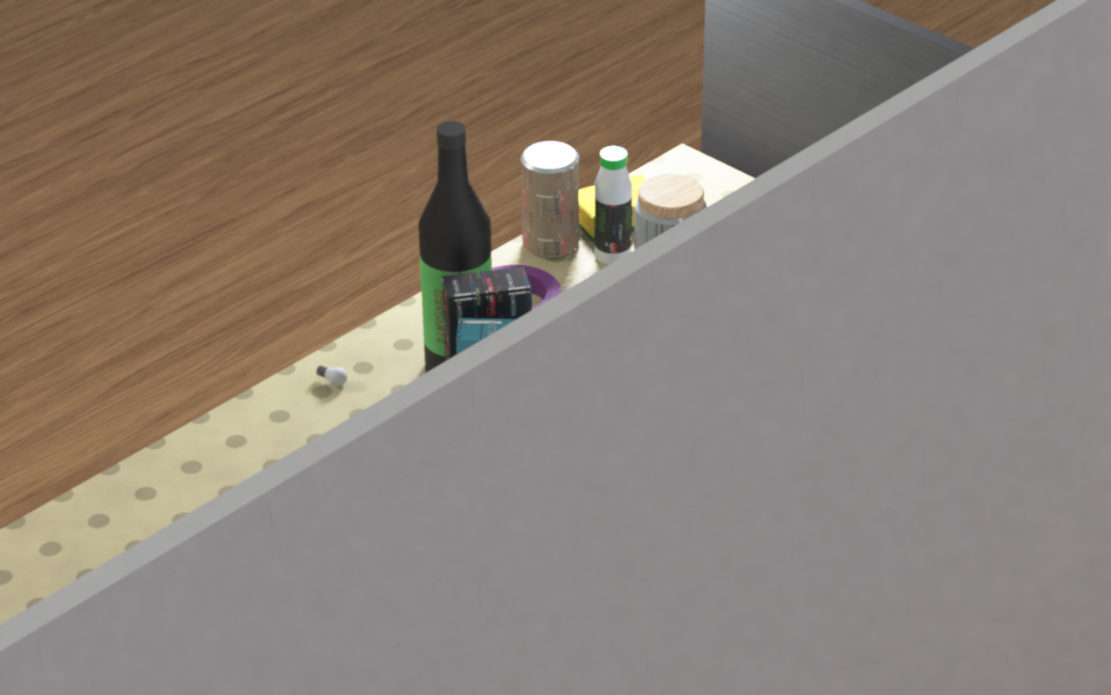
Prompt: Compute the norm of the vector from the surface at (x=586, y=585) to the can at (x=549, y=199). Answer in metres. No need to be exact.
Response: 0.9 meters

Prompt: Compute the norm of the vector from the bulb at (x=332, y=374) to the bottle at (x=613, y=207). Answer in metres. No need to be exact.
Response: 0.4 meters

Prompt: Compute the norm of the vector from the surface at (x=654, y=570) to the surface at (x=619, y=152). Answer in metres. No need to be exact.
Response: 0.9 meters

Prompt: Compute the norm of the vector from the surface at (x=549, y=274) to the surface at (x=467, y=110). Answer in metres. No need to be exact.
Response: 1.7 meters

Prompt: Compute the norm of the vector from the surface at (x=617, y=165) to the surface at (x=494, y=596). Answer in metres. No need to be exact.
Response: 1.0 meters

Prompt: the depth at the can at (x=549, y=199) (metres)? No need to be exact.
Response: 2.9 meters

